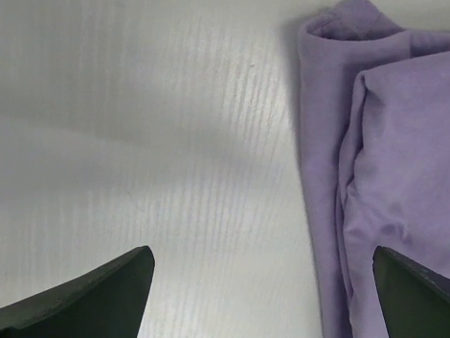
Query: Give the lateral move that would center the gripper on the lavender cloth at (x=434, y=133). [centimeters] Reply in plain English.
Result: The horizontal offset in the image from the tool tip to the lavender cloth is 8.7 centimeters right.
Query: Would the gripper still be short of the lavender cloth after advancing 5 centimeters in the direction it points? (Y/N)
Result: Y
